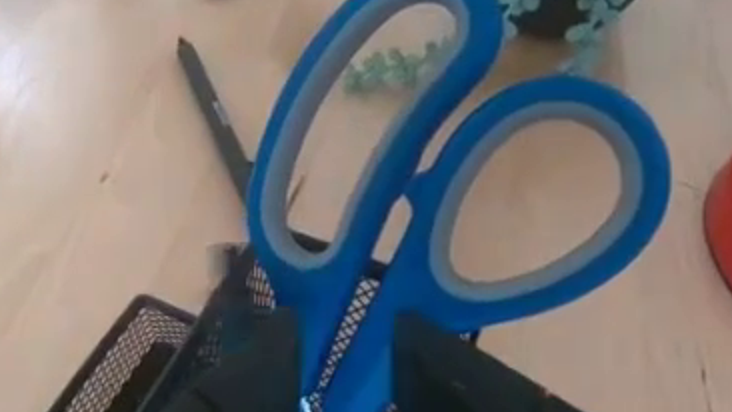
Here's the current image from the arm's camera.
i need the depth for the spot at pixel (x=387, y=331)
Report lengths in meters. Around 0.133 meters.
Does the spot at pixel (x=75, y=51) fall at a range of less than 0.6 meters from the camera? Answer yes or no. yes
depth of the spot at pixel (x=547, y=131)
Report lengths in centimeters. The depth is 33.2 centimeters.
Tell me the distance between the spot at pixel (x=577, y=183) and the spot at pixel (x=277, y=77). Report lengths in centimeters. Best guess: 15.9 centimeters.
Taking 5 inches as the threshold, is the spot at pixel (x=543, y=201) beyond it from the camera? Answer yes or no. yes
